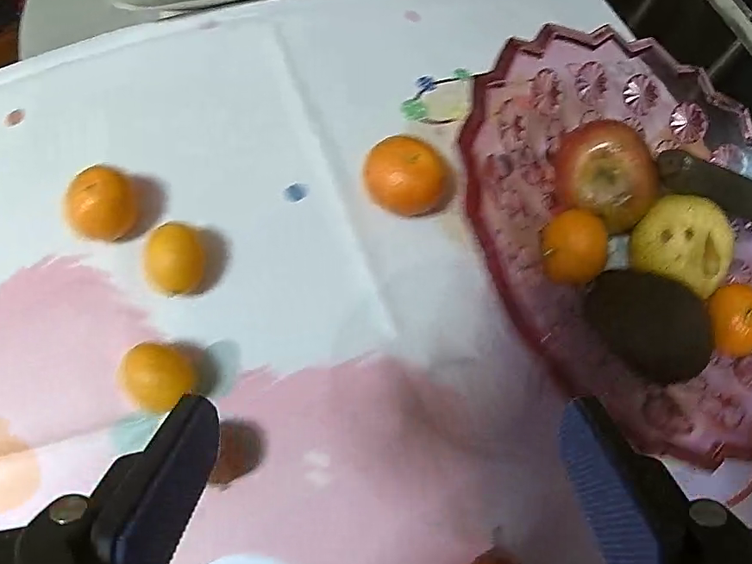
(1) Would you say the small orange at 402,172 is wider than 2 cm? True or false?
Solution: true
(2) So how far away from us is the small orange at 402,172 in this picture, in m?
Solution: 0.278 m
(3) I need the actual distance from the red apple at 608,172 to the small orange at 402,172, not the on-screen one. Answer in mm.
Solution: 116 mm
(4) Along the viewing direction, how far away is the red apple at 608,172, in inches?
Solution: 10.8 in
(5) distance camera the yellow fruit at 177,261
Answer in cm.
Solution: 24.2 cm
